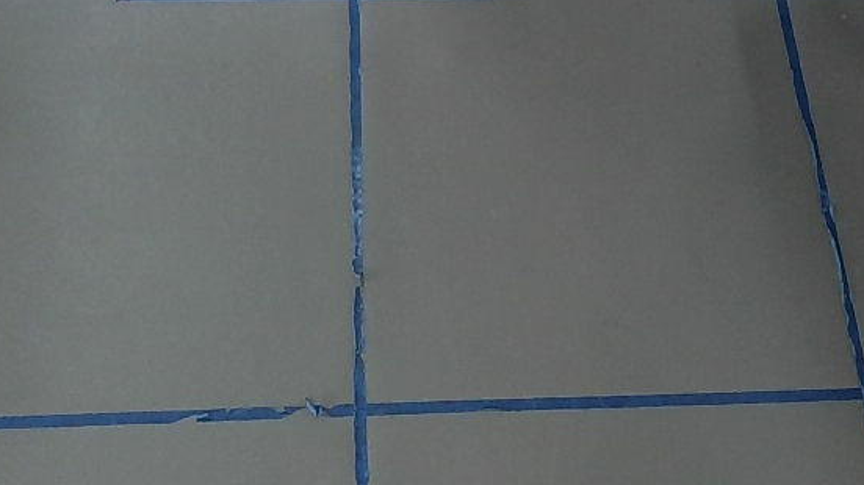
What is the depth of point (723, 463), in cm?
83.2
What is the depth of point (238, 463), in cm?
81.5
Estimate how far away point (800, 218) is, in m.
0.92
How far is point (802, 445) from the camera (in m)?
0.84
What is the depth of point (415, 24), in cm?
98.2
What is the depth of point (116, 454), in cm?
81.1
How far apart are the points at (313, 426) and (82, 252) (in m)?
0.24
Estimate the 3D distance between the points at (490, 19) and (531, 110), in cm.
10.0
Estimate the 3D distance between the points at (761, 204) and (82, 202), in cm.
57.3
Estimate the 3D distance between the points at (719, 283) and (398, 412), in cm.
28.7
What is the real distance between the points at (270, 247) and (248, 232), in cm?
2.3
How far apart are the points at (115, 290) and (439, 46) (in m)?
0.36
